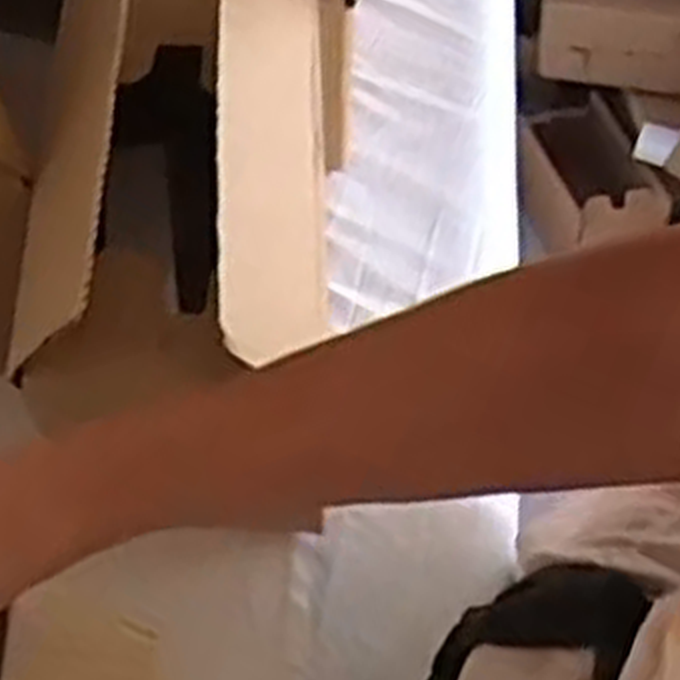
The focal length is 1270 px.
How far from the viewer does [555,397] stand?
371 millimetres

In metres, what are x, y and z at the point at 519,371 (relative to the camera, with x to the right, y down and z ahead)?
(0.051, 0.008, 0.371)

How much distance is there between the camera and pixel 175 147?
70.5cm

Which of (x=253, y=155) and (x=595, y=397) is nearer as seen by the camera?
(x=595, y=397)

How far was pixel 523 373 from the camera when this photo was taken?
14.62 inches

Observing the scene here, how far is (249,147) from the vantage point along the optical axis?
1.761ft

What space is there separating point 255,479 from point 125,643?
12.6cm

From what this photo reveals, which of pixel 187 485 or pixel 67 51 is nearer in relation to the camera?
pixel 187 485

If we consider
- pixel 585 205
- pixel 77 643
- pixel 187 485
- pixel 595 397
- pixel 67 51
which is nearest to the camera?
pixel 595 397

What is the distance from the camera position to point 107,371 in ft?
1.772

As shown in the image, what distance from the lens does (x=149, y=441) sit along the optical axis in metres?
0.401

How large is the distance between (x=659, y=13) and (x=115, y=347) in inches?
40.18

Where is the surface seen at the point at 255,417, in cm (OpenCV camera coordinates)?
(-2.7, 2.4, 40.2)

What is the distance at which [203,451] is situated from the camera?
0.404 meters

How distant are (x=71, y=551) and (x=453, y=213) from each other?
0.439 m

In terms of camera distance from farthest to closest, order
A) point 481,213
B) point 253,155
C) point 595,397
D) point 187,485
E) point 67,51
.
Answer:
1. point 481,213
2. point 67,51
3. point 253,155
4. point 187,485
5. point 595,397

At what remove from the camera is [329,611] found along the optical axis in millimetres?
667

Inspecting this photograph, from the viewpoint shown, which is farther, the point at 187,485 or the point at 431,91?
the point at 431,91

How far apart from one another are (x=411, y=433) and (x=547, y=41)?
1143 mm

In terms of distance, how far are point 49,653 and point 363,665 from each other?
207 millimetres

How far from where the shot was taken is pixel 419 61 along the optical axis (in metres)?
0.845

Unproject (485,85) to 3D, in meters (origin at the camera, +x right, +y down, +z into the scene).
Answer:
(0.097, -0.171, 0.842)

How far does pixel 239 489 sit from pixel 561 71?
1.148 metres
